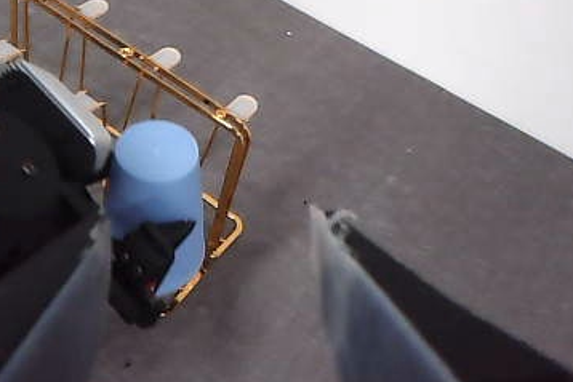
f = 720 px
What's the straight-line gap from fingertip to the held cup at (157, 173) in centimetres?
22.1 cm
Tell me the along-axis distance from the gripper's tips to the rack at (229, 128). [centimetres]
34.8 cm
How far must I translate sideways so my jaws align with the rack at (229, 128) in centimetres?
Right 0.4 cm
